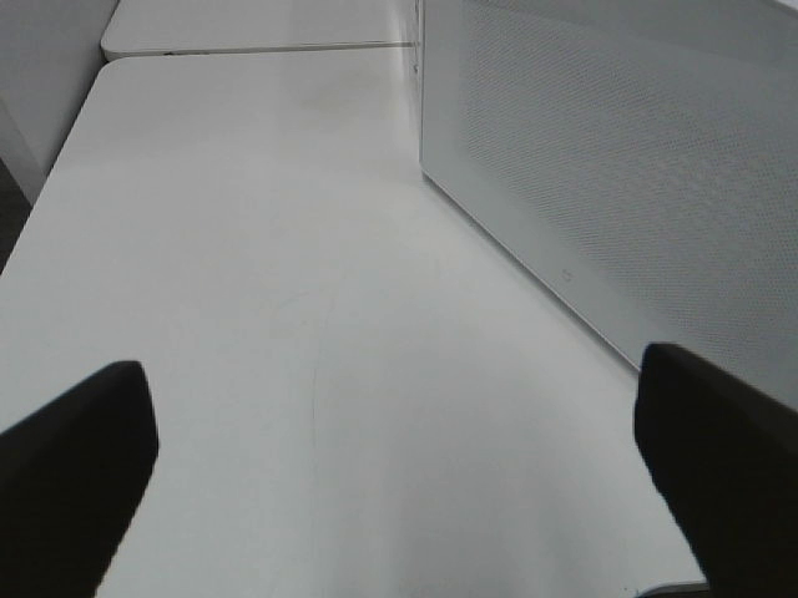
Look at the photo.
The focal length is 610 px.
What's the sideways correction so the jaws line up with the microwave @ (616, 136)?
Right by 12.3cm
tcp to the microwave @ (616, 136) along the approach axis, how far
23.8cm
